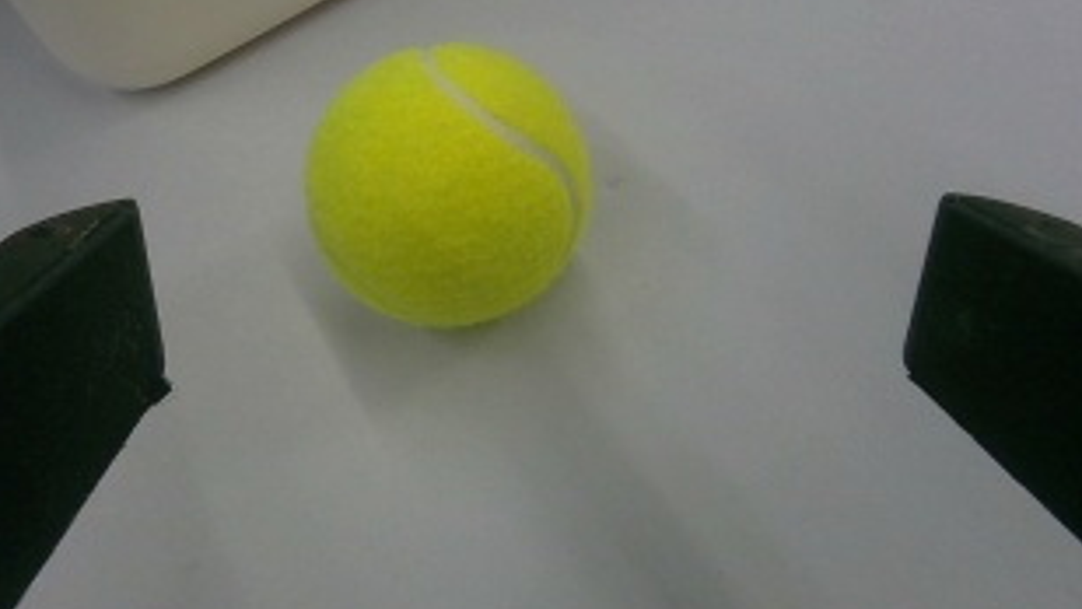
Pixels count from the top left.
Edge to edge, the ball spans 6.3 cm.
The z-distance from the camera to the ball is 15.2 cm.
